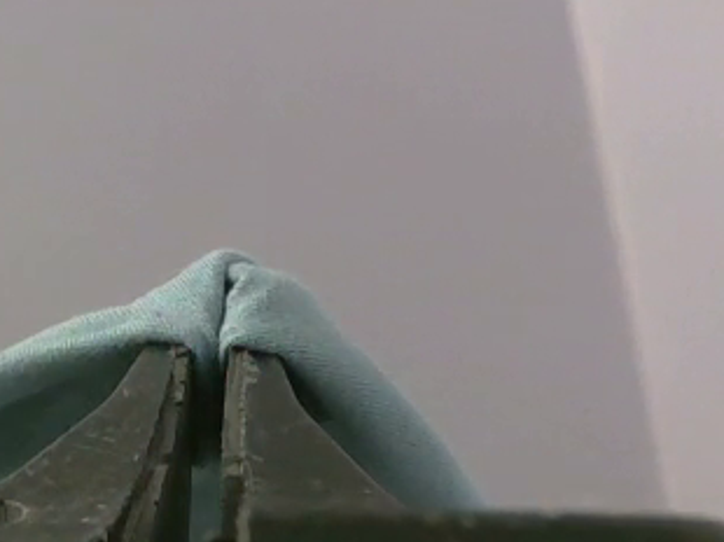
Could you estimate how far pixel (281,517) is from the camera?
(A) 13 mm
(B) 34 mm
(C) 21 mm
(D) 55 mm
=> (B) 34 mm
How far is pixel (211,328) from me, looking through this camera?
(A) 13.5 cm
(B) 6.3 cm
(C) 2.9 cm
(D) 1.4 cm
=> (A) 13.5 cm
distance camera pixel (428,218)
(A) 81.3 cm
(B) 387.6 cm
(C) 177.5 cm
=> (A) 81.3 cm
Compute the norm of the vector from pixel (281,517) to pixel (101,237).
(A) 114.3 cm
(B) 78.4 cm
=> (B) 78.4 cm
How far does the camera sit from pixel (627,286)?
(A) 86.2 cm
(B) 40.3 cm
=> (A) 86.2 cm
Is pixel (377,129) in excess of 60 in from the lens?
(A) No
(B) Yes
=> (A) No
